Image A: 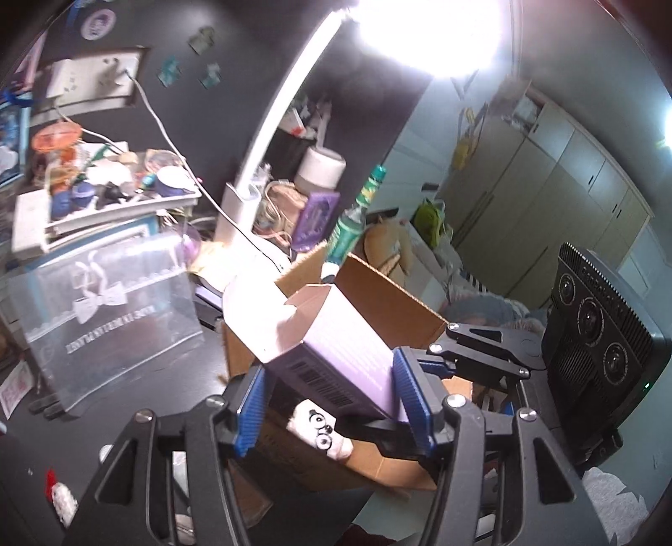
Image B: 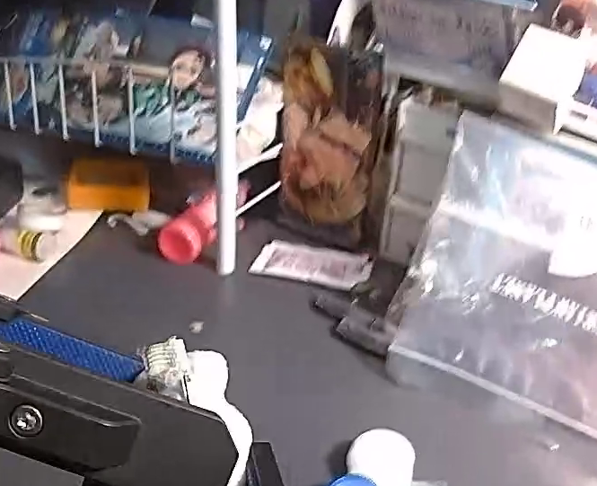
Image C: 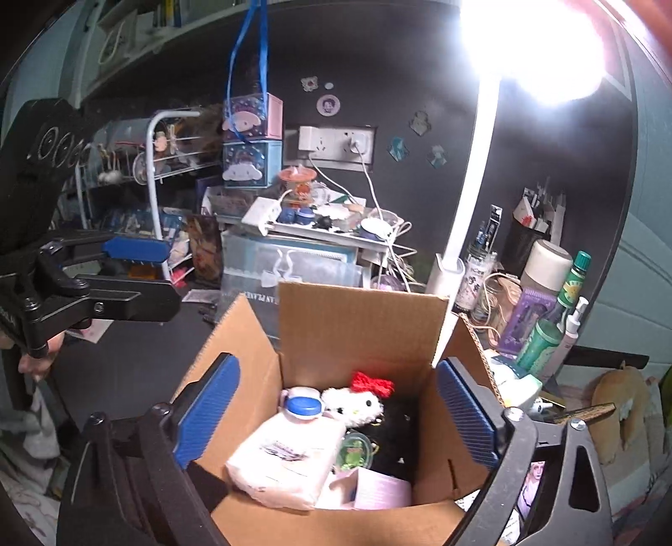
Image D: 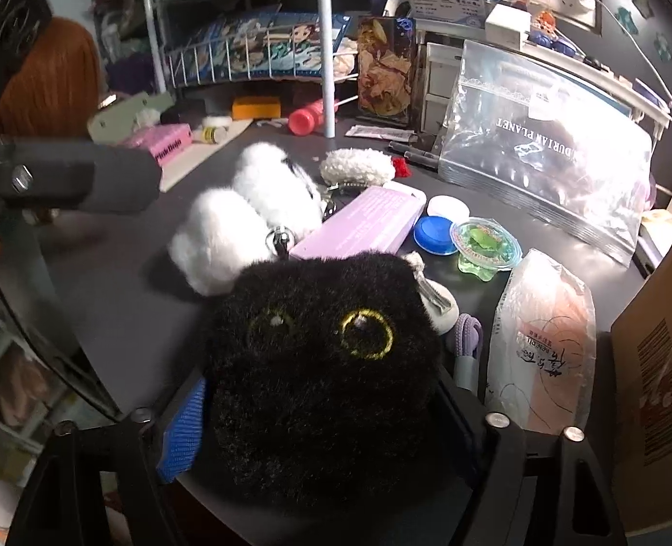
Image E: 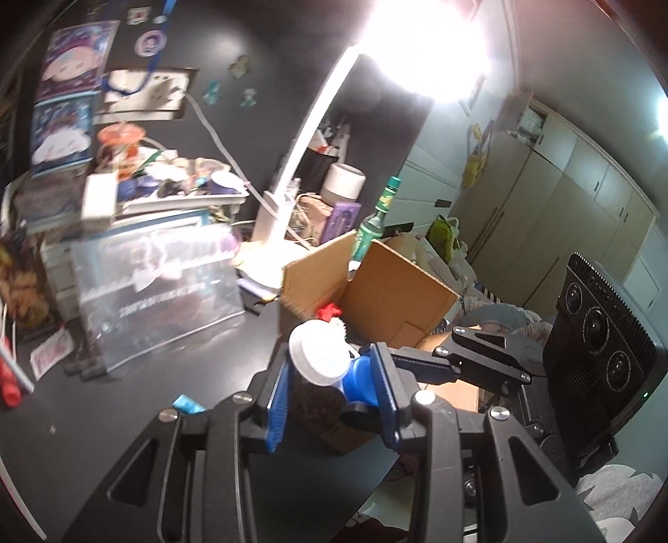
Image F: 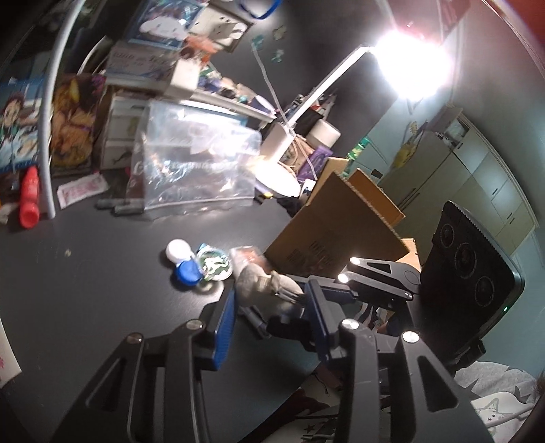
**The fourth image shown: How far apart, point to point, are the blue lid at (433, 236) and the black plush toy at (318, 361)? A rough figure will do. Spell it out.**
Twelve centimetres

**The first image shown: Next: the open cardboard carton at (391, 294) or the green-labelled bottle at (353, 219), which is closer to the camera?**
The open cardboard carton

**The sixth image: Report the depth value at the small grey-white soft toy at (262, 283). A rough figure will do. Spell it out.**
Twelve centimetres

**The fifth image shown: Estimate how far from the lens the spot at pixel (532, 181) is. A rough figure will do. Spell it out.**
One hundred seventy-eight centimetres

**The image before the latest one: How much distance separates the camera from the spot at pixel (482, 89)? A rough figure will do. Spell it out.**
One hundred thirteen centimetres

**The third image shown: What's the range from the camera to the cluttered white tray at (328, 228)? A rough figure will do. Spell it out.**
Forty centimetres

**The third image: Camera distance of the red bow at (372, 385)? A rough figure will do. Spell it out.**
Twenty-three centimetres

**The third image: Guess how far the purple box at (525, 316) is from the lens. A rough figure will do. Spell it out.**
Thirty-five centimetres

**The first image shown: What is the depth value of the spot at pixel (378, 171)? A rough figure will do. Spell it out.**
Thirty-eight centimetres

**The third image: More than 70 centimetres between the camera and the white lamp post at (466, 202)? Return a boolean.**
False

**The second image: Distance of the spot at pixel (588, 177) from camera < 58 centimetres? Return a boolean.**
True

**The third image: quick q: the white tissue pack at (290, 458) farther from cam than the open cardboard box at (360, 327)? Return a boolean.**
False

